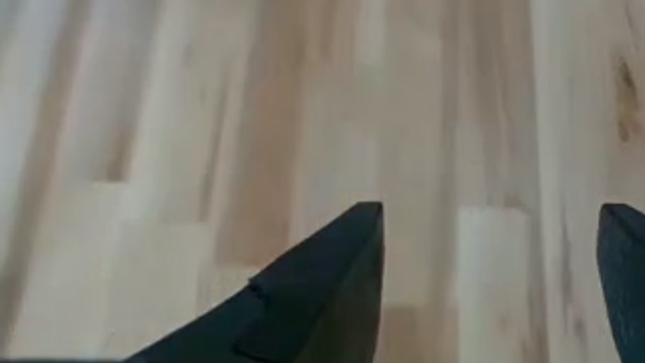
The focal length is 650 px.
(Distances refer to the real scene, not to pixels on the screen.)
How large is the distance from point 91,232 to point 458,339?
0.201m

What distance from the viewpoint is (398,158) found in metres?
0.356

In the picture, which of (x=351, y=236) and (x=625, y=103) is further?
(x=625, y=103)

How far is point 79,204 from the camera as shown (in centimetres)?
38.2

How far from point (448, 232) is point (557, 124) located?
0.086 m

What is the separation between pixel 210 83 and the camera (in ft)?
1.281

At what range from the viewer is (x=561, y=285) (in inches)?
12.60

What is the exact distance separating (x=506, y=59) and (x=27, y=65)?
0.926 ft

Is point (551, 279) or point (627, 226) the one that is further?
point (551, 279)

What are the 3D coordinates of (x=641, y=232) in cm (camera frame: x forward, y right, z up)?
(8.8, 4.6, -0.8)

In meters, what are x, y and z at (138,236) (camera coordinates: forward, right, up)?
(0.371, -0.094, -0.028)

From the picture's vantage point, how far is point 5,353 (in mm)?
365

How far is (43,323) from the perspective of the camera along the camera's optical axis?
36.6 centimetres

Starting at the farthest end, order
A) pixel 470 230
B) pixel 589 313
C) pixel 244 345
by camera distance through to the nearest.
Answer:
pixel 470 230 → pixel 589 313 → pixel 244 345

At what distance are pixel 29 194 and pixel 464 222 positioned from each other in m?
0.237

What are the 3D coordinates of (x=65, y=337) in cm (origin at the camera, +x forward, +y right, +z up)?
(36.1, -12.5, -7.7)

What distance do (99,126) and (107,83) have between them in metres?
0.027

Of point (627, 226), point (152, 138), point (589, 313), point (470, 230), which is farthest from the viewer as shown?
point (152, 138)

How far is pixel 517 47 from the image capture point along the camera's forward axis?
362 mm

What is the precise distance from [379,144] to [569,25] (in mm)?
132

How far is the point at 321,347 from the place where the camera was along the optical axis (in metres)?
0.069

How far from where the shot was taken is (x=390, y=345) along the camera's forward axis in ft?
1.080
